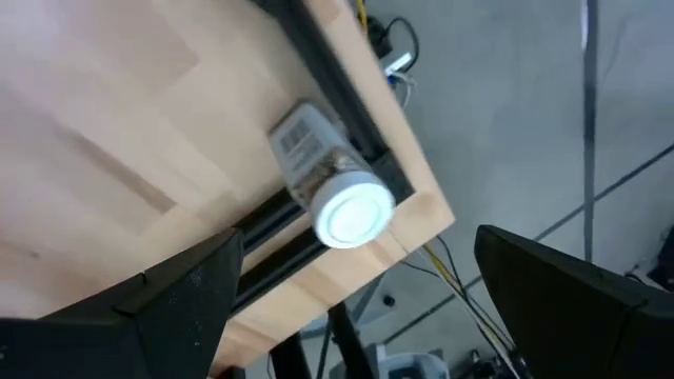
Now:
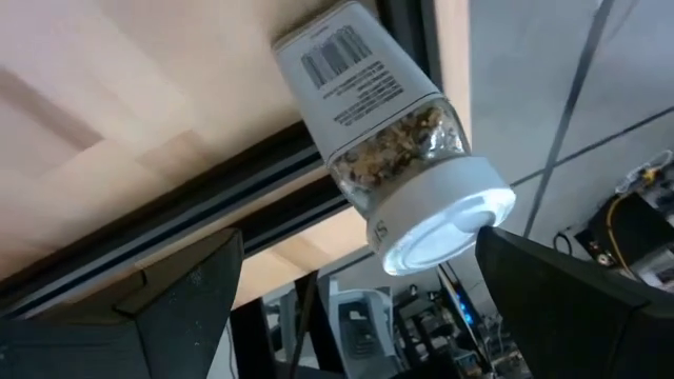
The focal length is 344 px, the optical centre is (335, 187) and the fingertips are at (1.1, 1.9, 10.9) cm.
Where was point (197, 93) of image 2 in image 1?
[229, 169]
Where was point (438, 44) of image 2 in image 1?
[367, 116]
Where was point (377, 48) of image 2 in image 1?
[313, 127]
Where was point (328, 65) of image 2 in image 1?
[291, 141]
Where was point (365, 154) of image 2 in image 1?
[306, 182]
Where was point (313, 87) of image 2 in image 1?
[284, 155]
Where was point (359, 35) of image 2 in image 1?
[306, 121]
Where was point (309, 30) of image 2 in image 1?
[285, 124]
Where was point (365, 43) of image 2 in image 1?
[308, 126]
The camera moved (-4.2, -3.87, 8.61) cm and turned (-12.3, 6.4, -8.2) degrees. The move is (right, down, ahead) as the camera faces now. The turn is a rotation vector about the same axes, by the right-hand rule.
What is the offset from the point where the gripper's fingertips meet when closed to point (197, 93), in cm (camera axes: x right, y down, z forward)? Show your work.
Same point in image 1: (229, 169)
Lens distortion: small
Without the rotation = (229, 169) rotated by (12.3, -6.4, 8.2) degrees = (189, 71)
Shift in y = 71 − 93 = -22 px
Pixels from centre = 71 − 187 = -116 px
Depth = (focal length × move down − pixels from centre × move ahead) ÷ shift = (344 × (-3.87) − (-116) × 8.61) ÷ (-22) = (-1331.28 − (-998.76)) ÷ (-22) = -332.52 ÷ (-22) = 15.1 cm
Right of the camera = (x − centre x) × depth ÷ focal length = (197 − 335) × 15.1 ÷ 344 = -6.1 cm
Down from the camera = (y − centre y) × depth ÷ focal length = (93 − 187) × 15.1 ÷ 344 = -4.1 cm
Offset = (right, down, depth) − fingertips = (-6.1, -4.1, 15.1) − (1.1, 1.9, 10.9) = (-7.2, -6.0, 4.2) cm
If I closed now, would that point be between the fingertips? no
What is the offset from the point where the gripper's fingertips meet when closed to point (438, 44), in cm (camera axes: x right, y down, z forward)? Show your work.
Same point in image 1: (367, 116)
Lens distortion: small
Without the rotation = (367, 116) rotated by (12.3, -6.4, 8.2) degrees = (345, 38)
Shift in x = 345 − 438 = -93 px
Pixels from centre = 345 − 335 = 10 px
Depth = (focal length × move right − pixels from centre × move ahead) ÷ shift = (344 × (-4.2) − 10 × 8.61) ÷ (-93) = (-1444.8 − 86.1) ÷ (-93) = -1530.9 ÷ (-93) = 16.5 cm
Right of the camera = (x − centre x) × depth ÷ focal length = (438 − 335) × 16.5 ÷ 344 = 4.9 cm
Down from the camera = (y − centre y) × depth ÷ focal length = (44 − 187) × 16.5 ÷ 344 = -6.9 cm
Offset = (right, down, depth) − fingertips = (4.9, -6.9, 16.5) − (1.1, 1.9, 10.9) = (3.8, -8.8, 5.6) cm
If I closed now, would that point be between the fingertips? no
